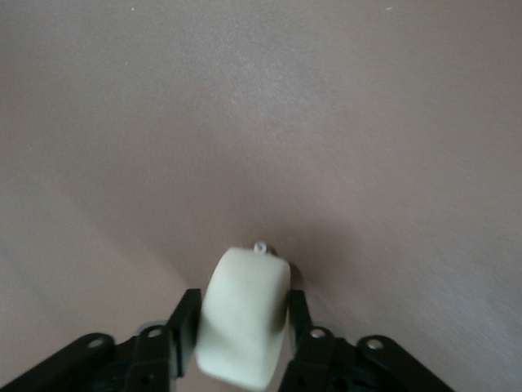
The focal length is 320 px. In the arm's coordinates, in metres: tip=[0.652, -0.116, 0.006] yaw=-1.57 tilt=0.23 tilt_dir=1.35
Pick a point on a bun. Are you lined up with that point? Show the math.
Bun: pixel (245, 322)
Going straight down, the gripper lands at: (243, 319)
Offset right in the picture ≈ 0.010 m
Offset up in the picture ≈ 0.012 m
Picture right, in the arm's axes = (cos(yaw), sin(yaw)) = (cos(-1.57), sin(-1.57)) = (0.001, -1.000)
Picture up, in the arm's axes = (-sin(yaw), cos(yaw)) = (1.000, 0.001)
Move = offset right · picture right + offset up · picture up = 0.010 · (0.001, -1.000) + 0.012 · (1.000, 0.001) = (0.012, -0.010) m
New position = tip + move = (0.652, -0.116) + (0.012, -0.010) = (0.664, -0.126) m
Length of the move = √(0.012² + (-0.010)²) = 0.016 m
Lined up (within 0.02 m)? 0.016 < 0.02, so yes
